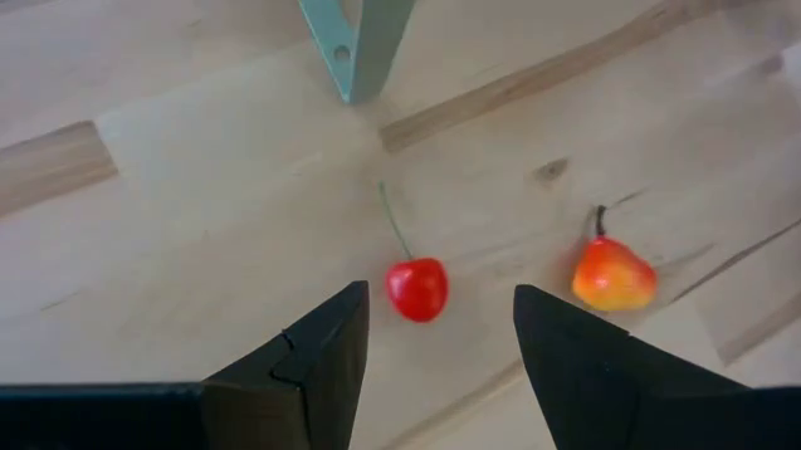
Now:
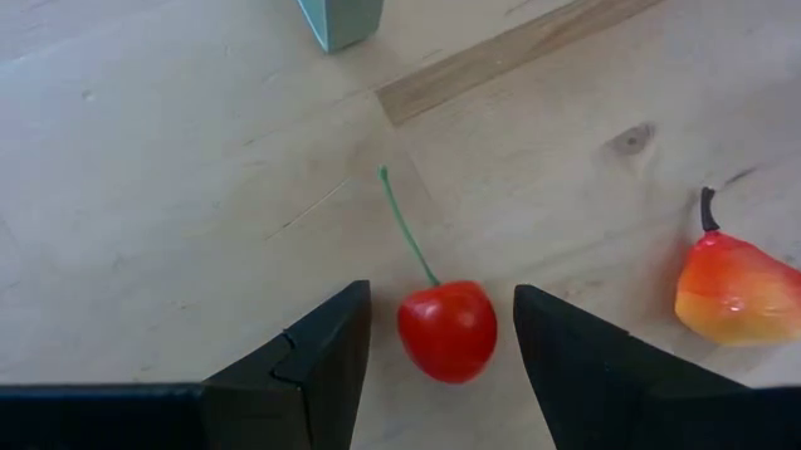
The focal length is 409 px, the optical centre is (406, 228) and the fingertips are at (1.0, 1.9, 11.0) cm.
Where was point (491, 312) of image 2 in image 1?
[445, 278]
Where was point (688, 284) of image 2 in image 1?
[583, 271]
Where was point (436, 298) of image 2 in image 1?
[411, 268]
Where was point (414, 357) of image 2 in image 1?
[394, 302]
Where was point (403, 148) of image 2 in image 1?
[395, 169]
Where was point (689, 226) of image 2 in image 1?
[588, 231]
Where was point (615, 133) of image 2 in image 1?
[542, 164]
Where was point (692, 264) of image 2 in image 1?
[587, 257]
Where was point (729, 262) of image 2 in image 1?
[611, 257]
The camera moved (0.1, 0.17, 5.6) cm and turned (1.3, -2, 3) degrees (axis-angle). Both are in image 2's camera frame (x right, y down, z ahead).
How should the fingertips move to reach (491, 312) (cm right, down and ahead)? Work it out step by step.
Same point in image 1: (445, 278)
Lens distortion: small
Without the rotation = (445, 278) rotated by (-1.3, 2, -3) degrees = (462, 285)
Shift in x = 462 − 491 = -29 px
Pixels from centre = 462 − 406 = 56 px
Depth = (focal length × move right − pixels from centre × move ahead) / shift = (409 × 0.1 − 56 × 5.6) / (-29) = (40.9 − 313.6) / (-29) = -272.7 / (-29) = 9.4 cm
Right of the camera = (x − centre x) × depth / focal length = (491 − 406) × 9.4 / 409 = 2.0 cm
Down from the camera = (y − centre y) × depth / focal length = (312 − 228) × 9.4 / 409 = 1.9 cm
Offset = (right, down, depth) − fingertips = (2.0, 1.9, 9.4) − (1.0, 1.9, 11.0) = (1.0, 0.0, -1.6) cm
Between the fingers? yes
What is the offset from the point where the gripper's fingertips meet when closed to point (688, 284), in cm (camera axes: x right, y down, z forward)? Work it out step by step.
Same point in image 1: (583, 271)
Lens distortion: small
Without the rotation = (583, 271) rotated by (-1.3, 2, -3) degrees = (603, 271)
Shift in x = 603 − 688 = -85 px
Pixels from centre = 603 − 406 = 197 px
Depth = (focal length × move right − pixels from centre × move ahead) / shift = (409 × 0.1 − 197 × 5.6) / (-85) = (40.9 − 1103.2) / (-85) = -1062.3 / (-85) = 12.5 cm
Right of the camera ≈ 8.8 cm
Down from the camera ≈ 1.7 cm
Offset = (right, down, depth) − fingertips = (8.8, 1.7, 12.5) − (1.0, 1.9, 11.0) = (7.8, -0.2, 1.5) cm
Between the fingers? no
